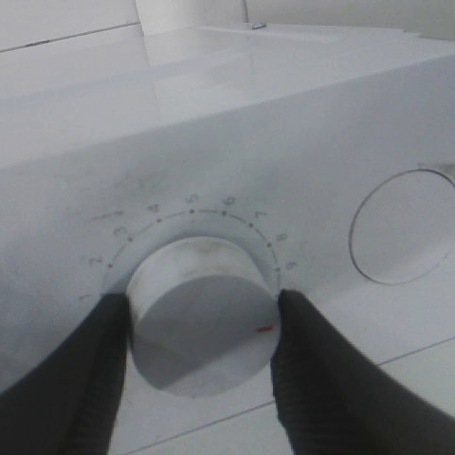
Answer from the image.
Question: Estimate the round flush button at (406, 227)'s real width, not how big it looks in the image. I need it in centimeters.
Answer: It's about 3.5 centimeters across.

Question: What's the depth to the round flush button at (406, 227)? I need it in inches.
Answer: 5.2 inches, roughly.

